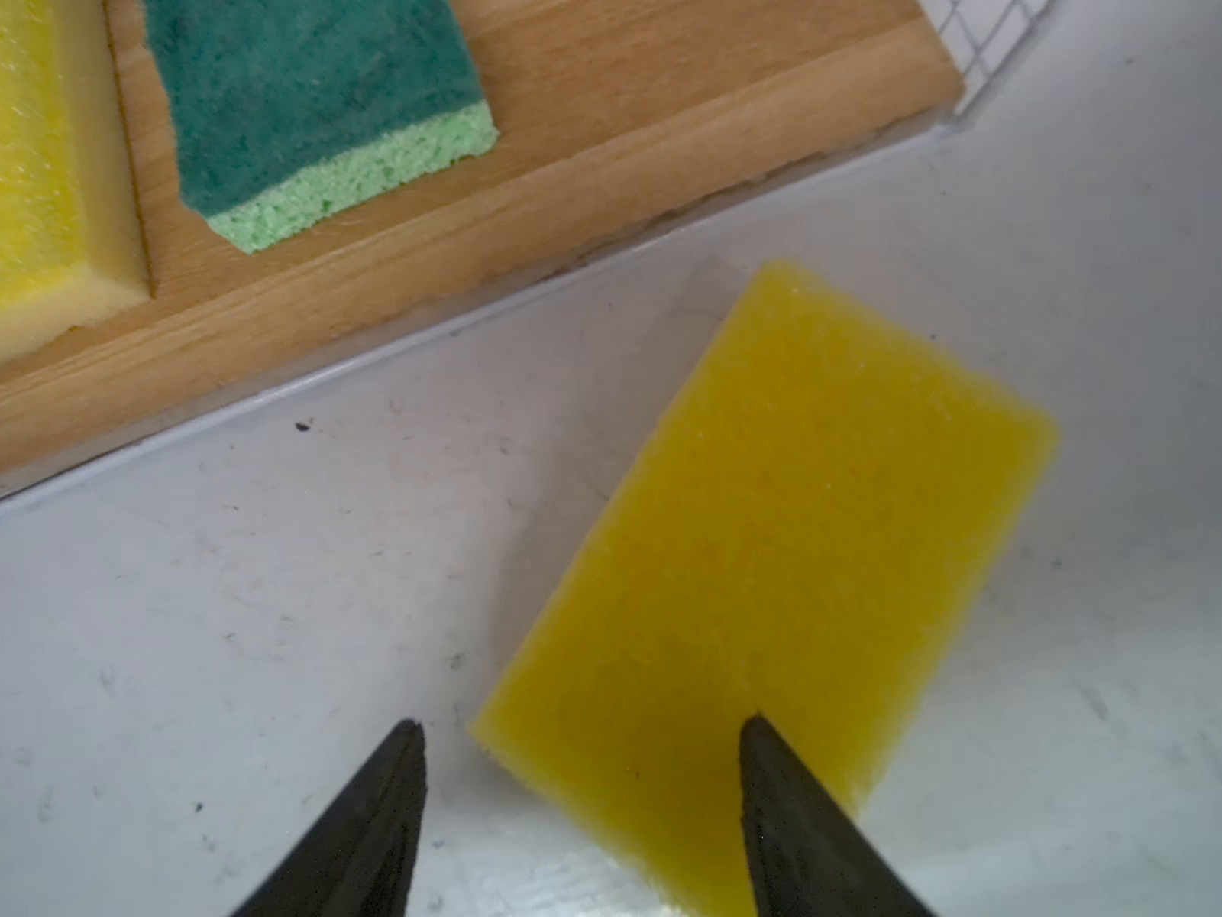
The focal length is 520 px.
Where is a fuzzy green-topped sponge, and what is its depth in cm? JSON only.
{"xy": [323, 97], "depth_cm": 11.4}
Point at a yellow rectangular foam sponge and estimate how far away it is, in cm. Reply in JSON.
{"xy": [771, 581], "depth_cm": 10.1}
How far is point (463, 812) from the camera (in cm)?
11.9
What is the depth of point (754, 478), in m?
0.105
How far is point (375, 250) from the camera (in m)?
0.129
